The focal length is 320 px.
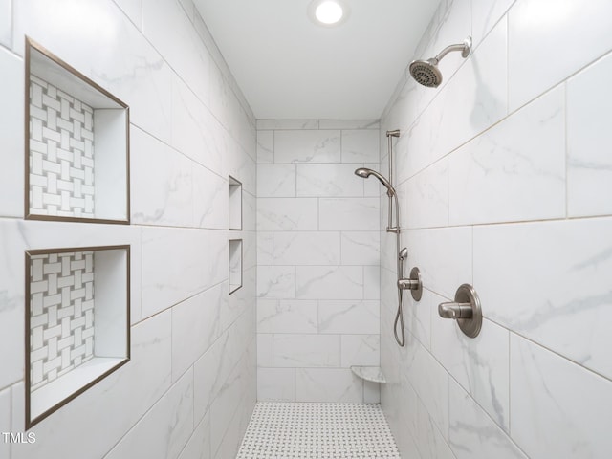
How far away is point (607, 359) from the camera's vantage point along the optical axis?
0.54 m

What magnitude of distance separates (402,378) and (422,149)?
134 centimetres

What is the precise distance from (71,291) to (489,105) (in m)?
1.19

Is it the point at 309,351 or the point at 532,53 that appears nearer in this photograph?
the point at 532,53

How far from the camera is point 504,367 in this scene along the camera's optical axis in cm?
84

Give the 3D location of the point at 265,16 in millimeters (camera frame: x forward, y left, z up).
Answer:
(1387, 176, 924)

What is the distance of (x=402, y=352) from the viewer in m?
1.93

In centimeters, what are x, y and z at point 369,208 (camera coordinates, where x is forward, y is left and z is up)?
(265, -53, 17)

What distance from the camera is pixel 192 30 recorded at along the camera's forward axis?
1292mm

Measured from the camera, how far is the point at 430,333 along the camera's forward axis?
55.6 inches

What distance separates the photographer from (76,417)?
66 cm

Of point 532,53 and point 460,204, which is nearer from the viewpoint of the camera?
point 532,53

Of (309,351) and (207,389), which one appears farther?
(309,351)

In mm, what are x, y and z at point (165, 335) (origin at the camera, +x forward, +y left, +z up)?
(1057, 463, -350)

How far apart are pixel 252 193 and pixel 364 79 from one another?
1160 mm

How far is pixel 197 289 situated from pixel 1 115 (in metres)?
0.93

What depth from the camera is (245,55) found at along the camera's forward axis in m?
1.71

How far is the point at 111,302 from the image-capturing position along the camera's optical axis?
0.83 metres

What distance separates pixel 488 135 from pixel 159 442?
1365 mm

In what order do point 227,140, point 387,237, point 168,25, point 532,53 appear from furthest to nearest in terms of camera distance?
point 387,237, point 227,140, point 168,25, point 532,53

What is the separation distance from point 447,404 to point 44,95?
1.54 meters

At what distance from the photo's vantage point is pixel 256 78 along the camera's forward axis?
1.97 meters

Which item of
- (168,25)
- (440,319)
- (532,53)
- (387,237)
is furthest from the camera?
(387,237)
